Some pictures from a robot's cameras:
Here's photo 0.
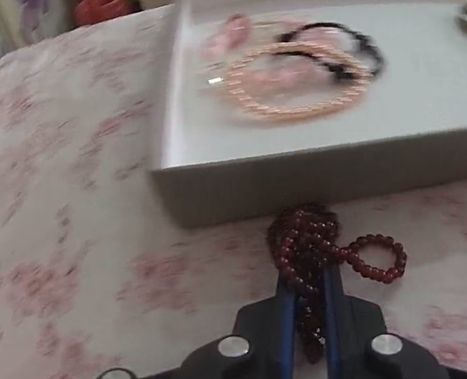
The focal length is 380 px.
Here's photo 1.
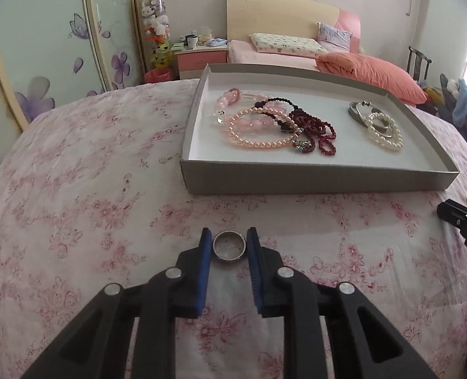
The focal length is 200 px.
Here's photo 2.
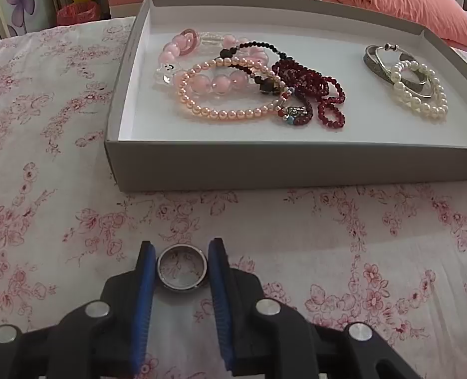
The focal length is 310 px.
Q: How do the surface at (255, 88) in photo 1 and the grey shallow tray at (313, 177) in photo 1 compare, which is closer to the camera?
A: the grey shallow tray at (313, 177) in photo 1
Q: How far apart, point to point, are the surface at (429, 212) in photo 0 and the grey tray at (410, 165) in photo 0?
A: 2.4 cm
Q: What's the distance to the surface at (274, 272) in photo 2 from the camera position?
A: 13.0 cm
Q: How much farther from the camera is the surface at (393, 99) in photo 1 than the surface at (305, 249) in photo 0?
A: 12.4 cm
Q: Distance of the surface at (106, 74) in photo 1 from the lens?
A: 103.6 cm
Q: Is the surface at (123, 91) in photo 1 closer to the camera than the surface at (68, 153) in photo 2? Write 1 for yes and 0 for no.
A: 0
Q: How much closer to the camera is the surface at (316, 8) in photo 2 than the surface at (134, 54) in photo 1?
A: 120.5 cm
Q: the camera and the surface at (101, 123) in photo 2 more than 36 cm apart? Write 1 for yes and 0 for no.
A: 0
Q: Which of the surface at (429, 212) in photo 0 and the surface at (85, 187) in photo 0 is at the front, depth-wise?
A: the surface at (429, 212) in photo 0
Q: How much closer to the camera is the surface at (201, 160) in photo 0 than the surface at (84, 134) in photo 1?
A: 3.1 cm
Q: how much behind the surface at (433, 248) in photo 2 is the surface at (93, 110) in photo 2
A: 3.8 cm
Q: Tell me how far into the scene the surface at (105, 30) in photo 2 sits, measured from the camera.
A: 26.0 cm
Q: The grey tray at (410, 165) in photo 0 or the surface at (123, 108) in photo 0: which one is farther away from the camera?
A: the surface at (123, 108) in photo 0
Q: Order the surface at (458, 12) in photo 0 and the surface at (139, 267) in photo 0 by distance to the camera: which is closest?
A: the surface at (139, 267) in photo 0
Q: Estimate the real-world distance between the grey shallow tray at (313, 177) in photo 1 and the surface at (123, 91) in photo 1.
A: 32.6 cm
